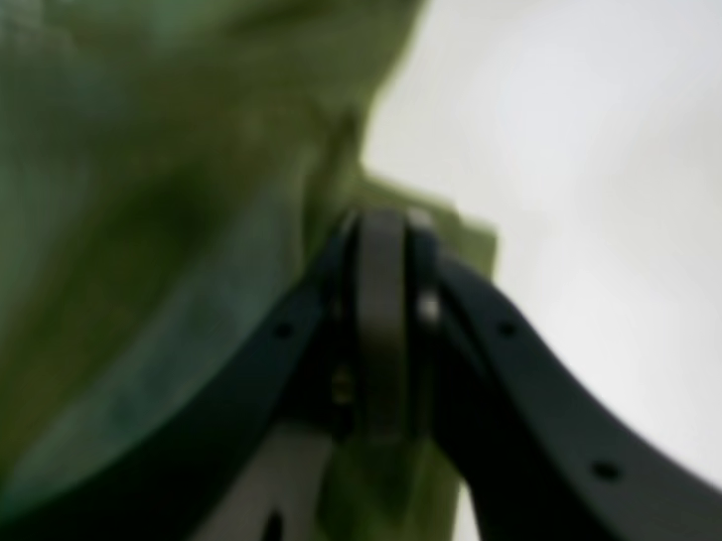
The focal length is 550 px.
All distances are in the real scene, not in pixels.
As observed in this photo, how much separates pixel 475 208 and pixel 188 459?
0.454ft

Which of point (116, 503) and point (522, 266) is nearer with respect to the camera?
point (116, 503)

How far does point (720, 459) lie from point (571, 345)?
0.181 feet

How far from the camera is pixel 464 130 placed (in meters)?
0.185

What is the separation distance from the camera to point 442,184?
182mm

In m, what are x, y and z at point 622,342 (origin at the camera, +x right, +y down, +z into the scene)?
(0.083, 0.023, 0.166)

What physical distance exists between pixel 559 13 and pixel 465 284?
0.141 meters

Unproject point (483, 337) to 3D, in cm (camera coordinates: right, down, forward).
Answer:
(1.8, 1.0, 8.0)

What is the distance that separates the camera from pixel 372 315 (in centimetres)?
8.9

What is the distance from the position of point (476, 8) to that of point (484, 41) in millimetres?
13

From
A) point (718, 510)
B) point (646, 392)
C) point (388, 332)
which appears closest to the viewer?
point (718, 510)

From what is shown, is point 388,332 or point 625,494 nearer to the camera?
point 625,494

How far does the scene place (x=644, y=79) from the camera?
0.588 feet

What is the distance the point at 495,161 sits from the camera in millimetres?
181

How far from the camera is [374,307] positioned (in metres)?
0.089

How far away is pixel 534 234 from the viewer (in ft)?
0.576

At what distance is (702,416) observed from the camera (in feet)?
0.524

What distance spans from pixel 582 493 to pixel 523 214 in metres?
0.135

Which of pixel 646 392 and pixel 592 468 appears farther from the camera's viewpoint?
pixel 646 392

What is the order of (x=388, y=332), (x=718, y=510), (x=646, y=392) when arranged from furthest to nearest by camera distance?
1. (x=646, y=392)
2. (x=388, y=332)
3. (x=718, y=510)

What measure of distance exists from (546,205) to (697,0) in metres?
0.091

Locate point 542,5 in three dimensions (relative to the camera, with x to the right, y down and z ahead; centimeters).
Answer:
(6.4, -9.3, 18.9)

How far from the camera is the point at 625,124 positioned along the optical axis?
17.7cm
